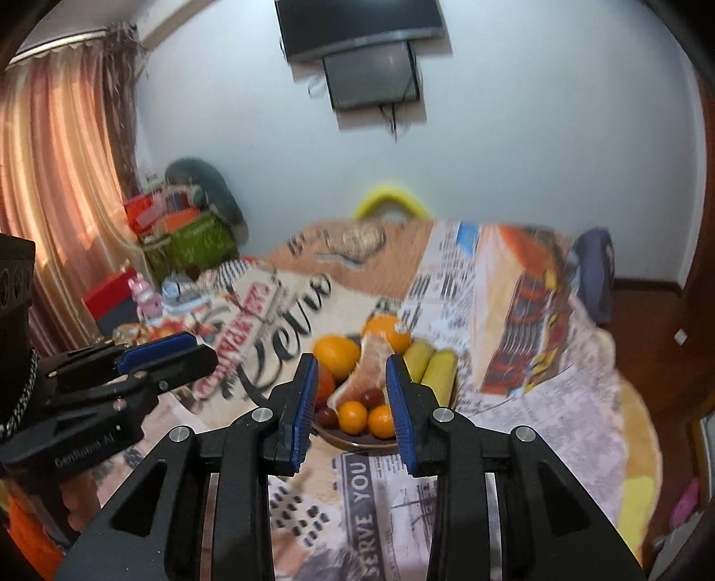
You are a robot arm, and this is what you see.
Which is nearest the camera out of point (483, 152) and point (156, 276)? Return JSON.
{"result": "point (483, 152)"}
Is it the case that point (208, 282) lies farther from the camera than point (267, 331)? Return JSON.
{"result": true}
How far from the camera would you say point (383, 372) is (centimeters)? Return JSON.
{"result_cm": 30.1}
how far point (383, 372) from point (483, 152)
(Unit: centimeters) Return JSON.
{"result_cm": 116.2}
